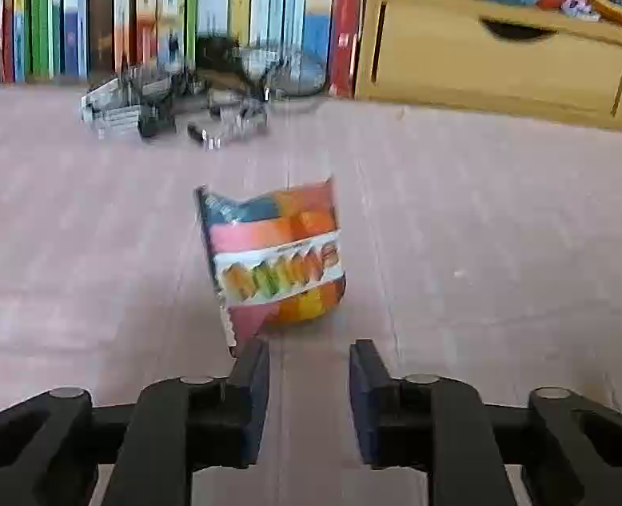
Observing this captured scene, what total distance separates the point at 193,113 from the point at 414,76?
7.67 inches

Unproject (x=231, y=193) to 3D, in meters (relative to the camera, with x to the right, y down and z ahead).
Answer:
(-0.042, -0.032, 0.316)

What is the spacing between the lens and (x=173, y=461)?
0.07m

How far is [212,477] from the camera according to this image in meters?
0.17

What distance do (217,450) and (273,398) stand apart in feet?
0.36

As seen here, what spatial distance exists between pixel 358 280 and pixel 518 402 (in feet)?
0.29

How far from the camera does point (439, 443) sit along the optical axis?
0.08 metres

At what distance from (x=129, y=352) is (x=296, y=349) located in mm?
62

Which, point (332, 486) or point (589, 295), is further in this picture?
point (589, 295)

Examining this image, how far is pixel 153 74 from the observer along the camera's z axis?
1.327ft

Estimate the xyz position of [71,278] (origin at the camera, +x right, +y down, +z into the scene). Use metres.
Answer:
(-0.102, 0.012, 0.242)

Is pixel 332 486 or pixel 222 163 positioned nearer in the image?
pixel 332 486

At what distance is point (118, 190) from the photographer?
12.13 inches

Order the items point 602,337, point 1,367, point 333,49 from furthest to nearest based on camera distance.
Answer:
point 333,49
point 602,337
point 1,367

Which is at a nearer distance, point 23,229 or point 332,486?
point 332,486

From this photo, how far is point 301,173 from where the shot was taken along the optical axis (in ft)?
1.13

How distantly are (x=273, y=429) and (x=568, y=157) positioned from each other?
0.32m

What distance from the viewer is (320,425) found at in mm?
195

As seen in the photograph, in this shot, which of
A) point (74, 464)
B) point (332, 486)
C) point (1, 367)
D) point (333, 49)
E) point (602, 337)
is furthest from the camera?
point (333, 49)

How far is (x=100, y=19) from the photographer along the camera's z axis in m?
0.46

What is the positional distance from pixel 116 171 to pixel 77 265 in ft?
0.29

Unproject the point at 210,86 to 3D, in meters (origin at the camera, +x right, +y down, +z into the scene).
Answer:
(-0.071, -0.116, 0.406)

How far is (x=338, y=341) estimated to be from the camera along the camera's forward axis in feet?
0.76
